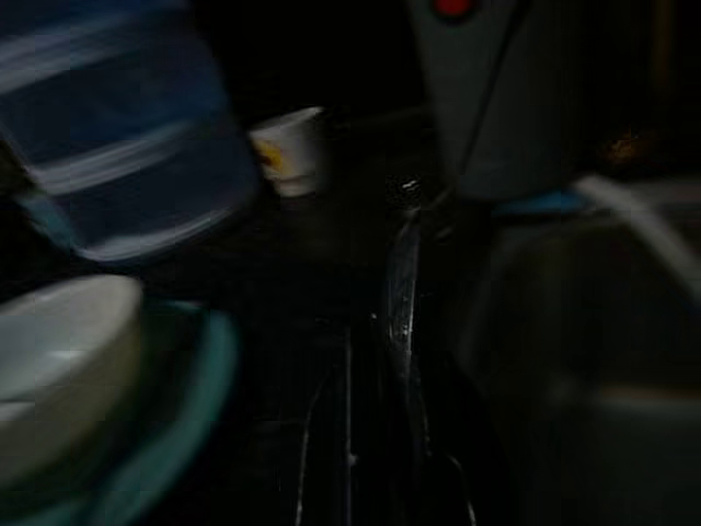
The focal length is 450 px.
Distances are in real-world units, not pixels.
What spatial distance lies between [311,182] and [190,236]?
14.8cm

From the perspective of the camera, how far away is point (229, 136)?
0.512 metres

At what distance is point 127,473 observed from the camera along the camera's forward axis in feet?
0.646

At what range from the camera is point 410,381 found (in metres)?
0.080

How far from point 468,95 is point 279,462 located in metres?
0.271

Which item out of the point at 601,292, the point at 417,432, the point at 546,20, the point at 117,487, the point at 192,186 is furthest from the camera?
the point at 192,186

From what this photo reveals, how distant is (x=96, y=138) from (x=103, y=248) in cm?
12.6

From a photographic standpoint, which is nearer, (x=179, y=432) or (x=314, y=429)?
(x=314, y=429)

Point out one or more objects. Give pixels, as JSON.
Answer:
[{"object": "thin shiny metal utensil", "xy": [401, 285]}]

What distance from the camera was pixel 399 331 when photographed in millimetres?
89

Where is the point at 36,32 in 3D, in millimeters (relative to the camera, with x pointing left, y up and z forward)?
(277, 197, 390)

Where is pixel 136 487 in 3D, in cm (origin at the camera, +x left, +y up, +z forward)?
(9.2, -9.9, 18.7)

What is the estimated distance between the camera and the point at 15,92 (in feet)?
1.371

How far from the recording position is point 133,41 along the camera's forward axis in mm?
417

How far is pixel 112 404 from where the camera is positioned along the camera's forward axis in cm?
23.3

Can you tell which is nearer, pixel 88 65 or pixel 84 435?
pixel 84 435

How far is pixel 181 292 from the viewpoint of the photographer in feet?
1.259

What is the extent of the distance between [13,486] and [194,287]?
0.194 meters
